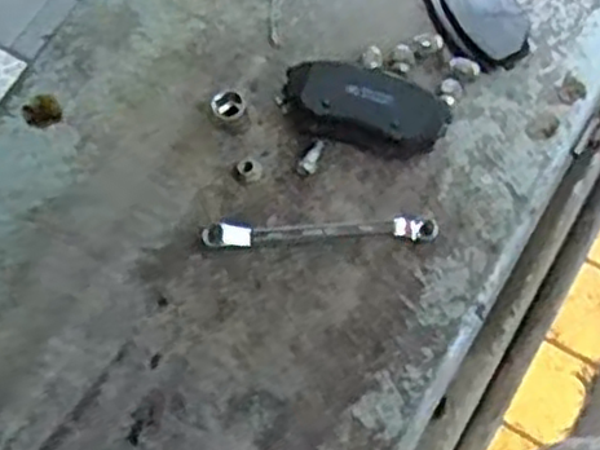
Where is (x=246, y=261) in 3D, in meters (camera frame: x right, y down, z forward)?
(-0.044, 0.031, 0.761)

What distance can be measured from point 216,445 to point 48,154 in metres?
0.302

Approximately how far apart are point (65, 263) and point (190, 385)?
155 mm

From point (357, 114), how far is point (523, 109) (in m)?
0.148

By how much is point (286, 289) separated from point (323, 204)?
0.261 feet

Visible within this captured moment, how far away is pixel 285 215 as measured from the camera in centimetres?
77.0

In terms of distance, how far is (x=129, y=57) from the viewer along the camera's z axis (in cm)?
83.7

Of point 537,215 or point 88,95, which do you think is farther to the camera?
point 88,95

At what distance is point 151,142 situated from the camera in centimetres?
81.2

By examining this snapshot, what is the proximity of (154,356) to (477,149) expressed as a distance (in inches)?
12.72

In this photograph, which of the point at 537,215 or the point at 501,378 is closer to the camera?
the point at 537,215

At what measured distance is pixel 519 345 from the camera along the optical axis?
0.823 meters

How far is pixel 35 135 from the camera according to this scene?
32.70 inches

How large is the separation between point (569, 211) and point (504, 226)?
9.8cm

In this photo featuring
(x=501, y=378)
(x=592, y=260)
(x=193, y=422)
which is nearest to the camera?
(x=193, y=422)

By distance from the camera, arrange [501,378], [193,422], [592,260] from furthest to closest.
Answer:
[592,260]
[501,378]
[193,422]

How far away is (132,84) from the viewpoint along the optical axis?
0.829 meters

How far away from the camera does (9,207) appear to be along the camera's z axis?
813 millimetres

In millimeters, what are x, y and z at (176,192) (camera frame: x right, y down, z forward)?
(-106, -29, 793)

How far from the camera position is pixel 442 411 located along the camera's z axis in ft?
2.412

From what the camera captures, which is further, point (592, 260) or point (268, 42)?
point (592, 260)

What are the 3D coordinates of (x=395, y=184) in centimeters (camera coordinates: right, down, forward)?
(8.2, -3.5, 75.8)

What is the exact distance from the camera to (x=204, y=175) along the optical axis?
2.590 ft
